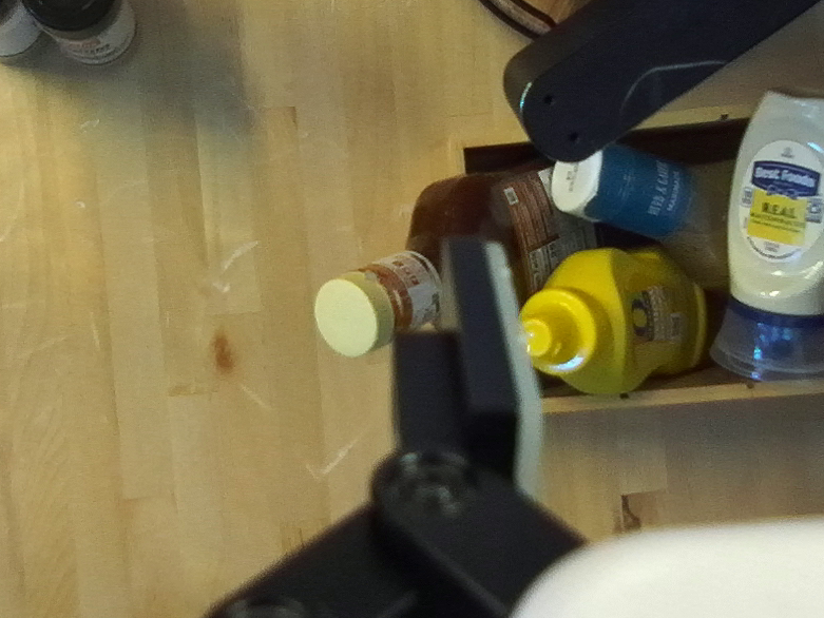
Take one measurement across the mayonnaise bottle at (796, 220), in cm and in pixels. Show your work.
Physical span ≈ 13.5 cm
Opposite edges: (777, 377), (813, 95)
Apparent span = sqrt((813 - 777)^2 + (377 - 95)^2) = 284 px
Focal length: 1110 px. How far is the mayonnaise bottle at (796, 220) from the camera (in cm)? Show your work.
Distance = focal length * physical span / apparent span = 1110 * 13.5 / 284 = 52.8 cm
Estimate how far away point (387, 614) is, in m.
0.11
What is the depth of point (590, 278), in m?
0.53
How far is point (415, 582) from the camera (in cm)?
11.0
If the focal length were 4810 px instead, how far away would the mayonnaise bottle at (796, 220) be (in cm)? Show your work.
Distance = focal length * physical span / apparent span = 4810 * 13.5 / 284 = 228.6 cm
